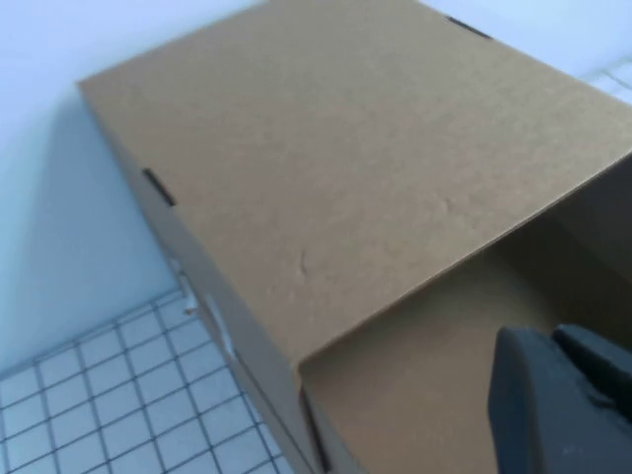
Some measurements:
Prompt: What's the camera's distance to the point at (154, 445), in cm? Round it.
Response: 58 cm

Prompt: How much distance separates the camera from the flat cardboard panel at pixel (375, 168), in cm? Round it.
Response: 36 cm

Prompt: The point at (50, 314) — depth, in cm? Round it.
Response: 63 cm

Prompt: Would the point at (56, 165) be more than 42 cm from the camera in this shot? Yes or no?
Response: yes

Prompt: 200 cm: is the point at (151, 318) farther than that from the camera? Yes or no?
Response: no

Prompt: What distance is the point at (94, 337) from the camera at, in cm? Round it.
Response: 69 cm

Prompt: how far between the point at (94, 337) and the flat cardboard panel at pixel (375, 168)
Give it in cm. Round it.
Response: 46 cm

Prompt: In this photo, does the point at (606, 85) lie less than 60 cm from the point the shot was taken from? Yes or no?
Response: no

